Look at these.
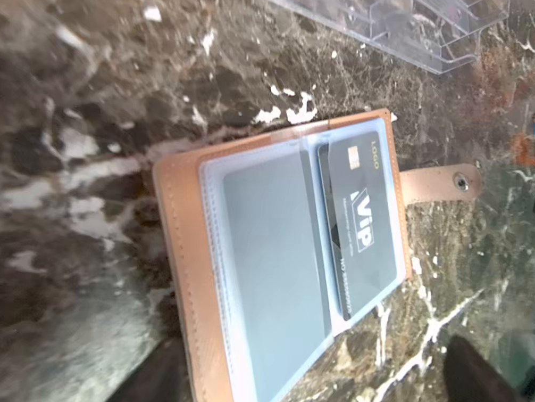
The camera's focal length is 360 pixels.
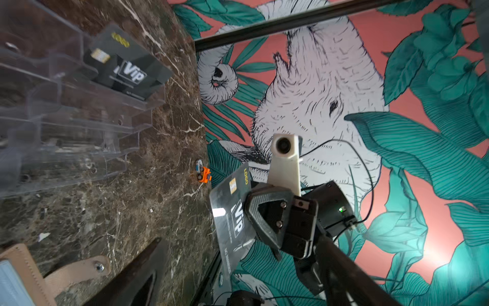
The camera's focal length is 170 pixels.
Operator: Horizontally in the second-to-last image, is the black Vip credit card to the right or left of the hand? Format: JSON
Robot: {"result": "right"}
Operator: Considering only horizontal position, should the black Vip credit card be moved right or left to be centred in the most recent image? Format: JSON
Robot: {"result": "right"}
